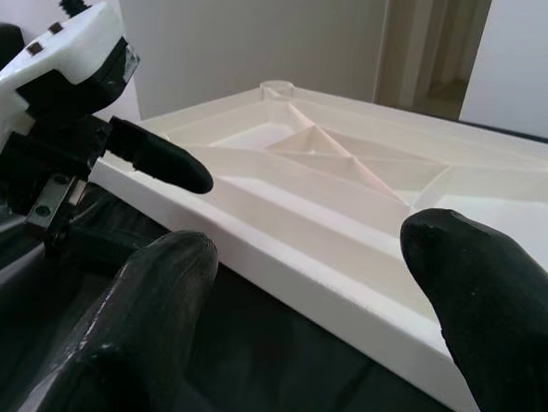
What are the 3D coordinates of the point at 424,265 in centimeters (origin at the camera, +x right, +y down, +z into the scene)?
(3.6, 1.4, 9.1)

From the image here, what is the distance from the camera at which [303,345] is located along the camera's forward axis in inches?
8.37

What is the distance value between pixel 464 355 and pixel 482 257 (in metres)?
0.020

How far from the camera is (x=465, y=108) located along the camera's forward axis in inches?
20.02

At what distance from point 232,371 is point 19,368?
0.421 ft

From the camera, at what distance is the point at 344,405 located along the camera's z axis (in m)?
0.185

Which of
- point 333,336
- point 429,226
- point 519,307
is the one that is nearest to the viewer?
point 519,307

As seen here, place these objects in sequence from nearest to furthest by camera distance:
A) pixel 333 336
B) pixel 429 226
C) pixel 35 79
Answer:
pixel 429 226, pixel 35 79, pixel 333 336

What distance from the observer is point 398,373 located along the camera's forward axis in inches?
7.51

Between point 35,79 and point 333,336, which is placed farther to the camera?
point 333,336

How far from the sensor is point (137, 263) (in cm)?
7.3

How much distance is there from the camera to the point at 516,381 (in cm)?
6.0

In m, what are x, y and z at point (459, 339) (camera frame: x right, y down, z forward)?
(0.037, 0.027, 0.075)

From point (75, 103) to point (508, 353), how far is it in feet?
0.541

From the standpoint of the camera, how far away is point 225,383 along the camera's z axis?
0.645ft

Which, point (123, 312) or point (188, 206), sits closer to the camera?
point (123, 312)

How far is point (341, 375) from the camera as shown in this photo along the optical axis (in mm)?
197

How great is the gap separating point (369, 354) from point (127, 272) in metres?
0.165

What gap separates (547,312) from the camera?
5.9 centimetres

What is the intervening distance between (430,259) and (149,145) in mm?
179

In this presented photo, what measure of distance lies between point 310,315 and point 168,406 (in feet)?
0.539

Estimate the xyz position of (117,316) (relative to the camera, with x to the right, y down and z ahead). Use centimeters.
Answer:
(-2.6, 1.8, 6.2)
